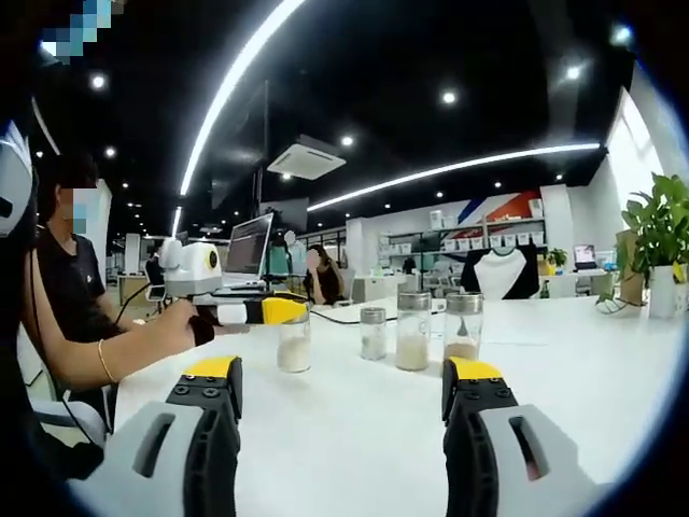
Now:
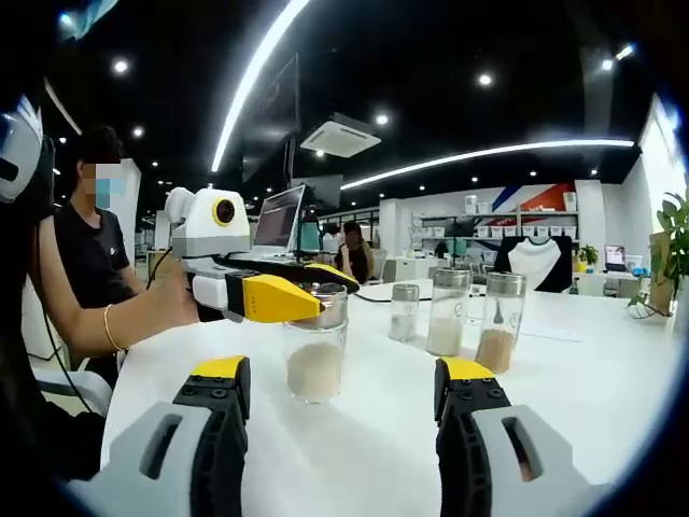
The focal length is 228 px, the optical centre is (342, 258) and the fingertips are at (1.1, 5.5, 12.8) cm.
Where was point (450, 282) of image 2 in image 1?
[412, 305]
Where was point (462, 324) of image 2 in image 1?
[427, 340]
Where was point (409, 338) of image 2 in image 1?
[380, 356]
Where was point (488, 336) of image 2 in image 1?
[451, 350]
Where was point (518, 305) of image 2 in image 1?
[477, 320]
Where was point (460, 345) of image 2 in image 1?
[427, 358]
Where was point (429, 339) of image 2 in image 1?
[397, 356]
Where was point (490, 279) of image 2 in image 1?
[449, 300]
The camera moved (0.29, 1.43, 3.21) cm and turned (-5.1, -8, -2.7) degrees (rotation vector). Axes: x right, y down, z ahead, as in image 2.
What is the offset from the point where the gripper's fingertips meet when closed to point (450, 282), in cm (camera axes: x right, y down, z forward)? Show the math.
Same point in image 1: (412, 305)
Lens distortion: small
Without the rotation = (412, 305) rotated by (5.1, 8, 2.7) degrees = (445, 290)
Disparity in y = 290 - 282 = 8 px, too small to triangulate
Depth ≈ 27.3 cm
Right of the camera ≈ 14.2 cm
Down from the camera ≈ 3.2 cm
Offset = (right, down, depth) - fingertips = (14.2, 3.2, 27.3) - (1.1, 5.5, 12.8) = (13.1, -2.3, 14.5) cm
Would the fingertips close on that exact spot? no
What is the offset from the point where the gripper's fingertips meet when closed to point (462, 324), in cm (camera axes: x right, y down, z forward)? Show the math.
Same point in image 1: (427, 340)
Lens distortion: too large to triangulate
Depth ≈ 27.2 cm
Right of the camera ≈ 16.5 cm
Down from the camera ≈ 9.2 cm
Offset = (right, down, depth) - fingertips = (16.5, 9.2, 27.2) - (1.1, 5.5, 12.8) = (15.4, 3.7, 14.4) cm
Would the fingertips close on that exact spot? no
